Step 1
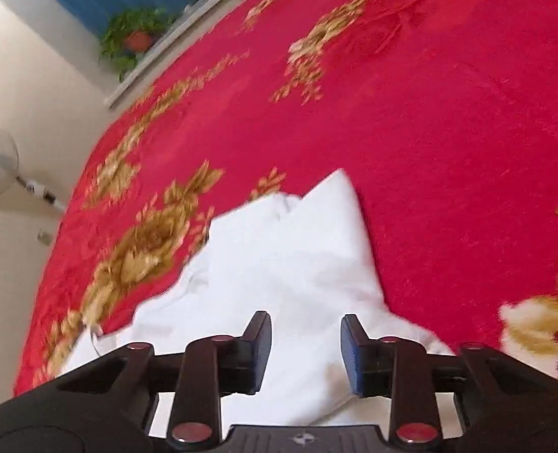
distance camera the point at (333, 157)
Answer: It's roughly 0.358 metres from the lens.
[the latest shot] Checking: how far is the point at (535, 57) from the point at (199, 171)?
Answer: 0.447 metres or so.
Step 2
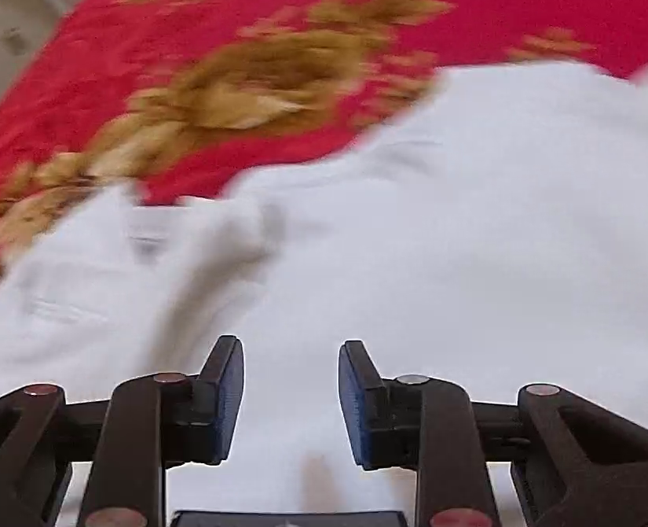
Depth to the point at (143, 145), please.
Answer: I'd estimate 0.467 metres.
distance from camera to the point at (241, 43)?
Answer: Close to 0.507 metres.
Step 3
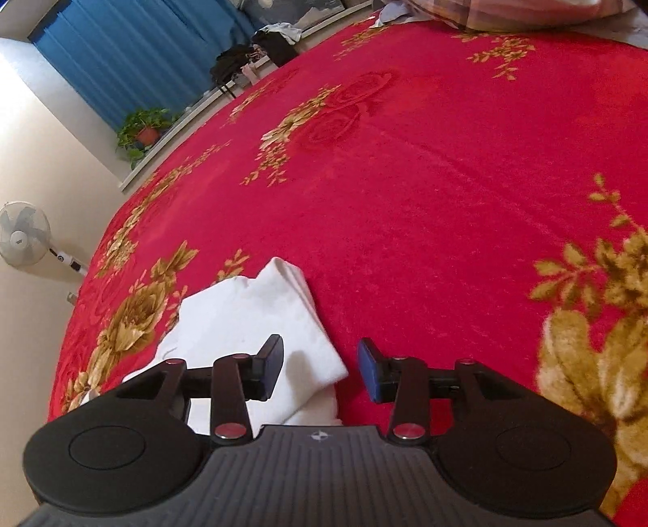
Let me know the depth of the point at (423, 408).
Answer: 0.066 metres.
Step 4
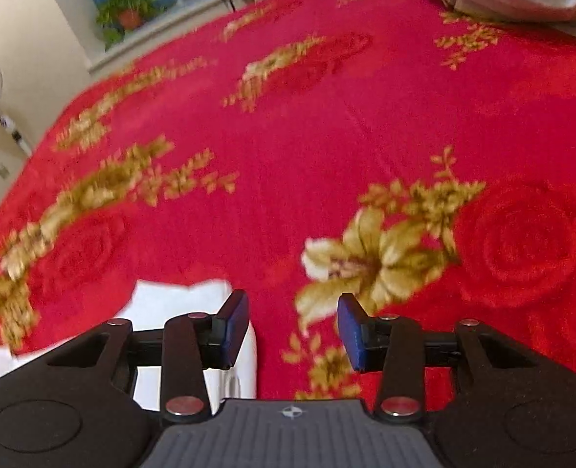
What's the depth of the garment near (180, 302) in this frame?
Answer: Estimated at 0.345 metres.
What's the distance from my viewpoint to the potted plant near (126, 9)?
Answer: 1.828 metres, roughly.
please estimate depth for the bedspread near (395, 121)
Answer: Maybe 0.451 metres.
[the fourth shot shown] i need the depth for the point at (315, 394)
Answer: Roughly 0.256 metres.
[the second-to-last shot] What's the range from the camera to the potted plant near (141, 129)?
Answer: Roughly 1.671 metres from the viewpoint.
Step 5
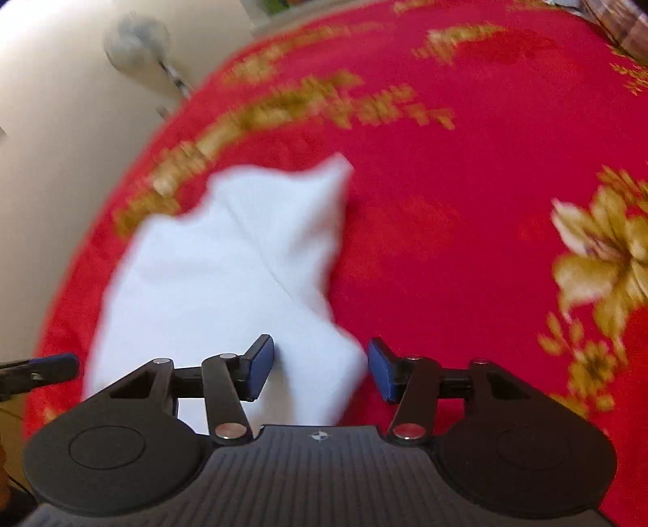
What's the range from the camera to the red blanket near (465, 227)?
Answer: 0.208 metres, roughly.
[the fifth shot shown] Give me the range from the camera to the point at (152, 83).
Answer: Estimated at 1.569 metres.
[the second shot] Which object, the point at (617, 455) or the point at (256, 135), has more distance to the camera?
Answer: The point at (256, 135).
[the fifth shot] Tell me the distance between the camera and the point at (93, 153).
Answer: 1.251 metres from the camera.
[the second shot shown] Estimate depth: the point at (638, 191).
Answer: 0.215 metres from the camera.
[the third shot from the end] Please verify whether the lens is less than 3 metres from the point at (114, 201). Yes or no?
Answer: yes
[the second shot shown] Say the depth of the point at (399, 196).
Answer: The point at (399, 196) sits about 0.274 metres away.
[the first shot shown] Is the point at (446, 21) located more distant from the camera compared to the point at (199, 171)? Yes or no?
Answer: no
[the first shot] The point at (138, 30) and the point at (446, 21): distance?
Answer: About 2.024 metres apart.
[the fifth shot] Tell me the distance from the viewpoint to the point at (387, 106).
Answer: Maybe 0.348 metres.
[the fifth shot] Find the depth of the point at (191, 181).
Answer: The point at (191, 181) sits about 0.443 metres away.
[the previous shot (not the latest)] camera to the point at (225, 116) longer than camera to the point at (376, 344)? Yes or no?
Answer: yes
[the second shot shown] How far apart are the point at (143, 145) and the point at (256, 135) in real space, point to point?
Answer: ~0.126 metres
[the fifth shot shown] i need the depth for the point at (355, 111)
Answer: Somewhere near 0.369 metres.
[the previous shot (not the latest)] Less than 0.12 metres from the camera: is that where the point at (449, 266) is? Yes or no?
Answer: no
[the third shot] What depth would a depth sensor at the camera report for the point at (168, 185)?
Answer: 0.813 metres from the camera.
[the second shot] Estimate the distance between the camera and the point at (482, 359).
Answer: Around 0.204 metres.
